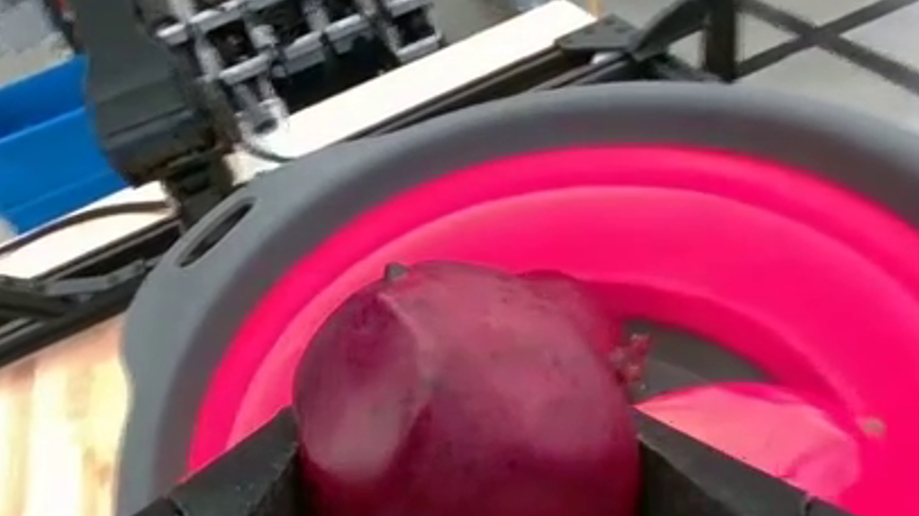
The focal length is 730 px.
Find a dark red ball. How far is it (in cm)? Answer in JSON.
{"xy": [474, 453], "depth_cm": 7.9}
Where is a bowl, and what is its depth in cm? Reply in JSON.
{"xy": [834, 351], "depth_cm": 18.7}
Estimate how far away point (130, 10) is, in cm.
47.6
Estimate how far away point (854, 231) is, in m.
0.181
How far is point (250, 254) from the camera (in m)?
0.209
